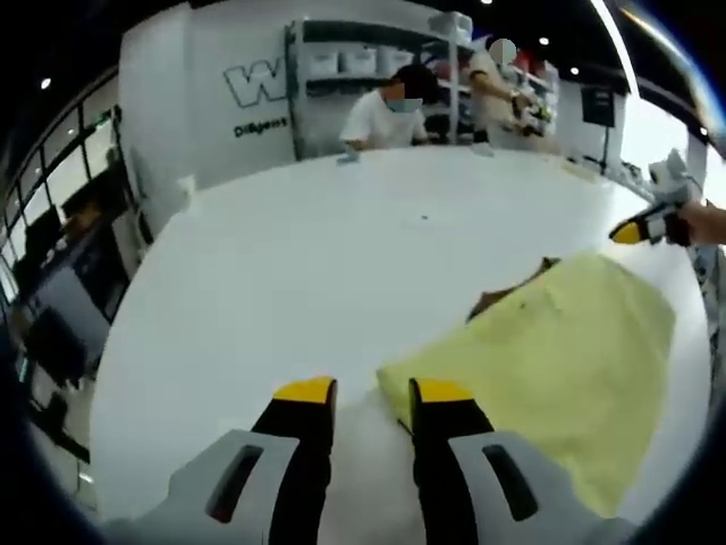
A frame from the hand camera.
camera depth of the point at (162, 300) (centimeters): 22.8
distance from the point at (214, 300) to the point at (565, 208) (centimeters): 69.9
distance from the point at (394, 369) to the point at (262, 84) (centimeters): 262.5
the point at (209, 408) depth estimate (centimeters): 13.3
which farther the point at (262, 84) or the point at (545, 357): point at (262, 84)
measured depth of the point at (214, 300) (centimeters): 22.8
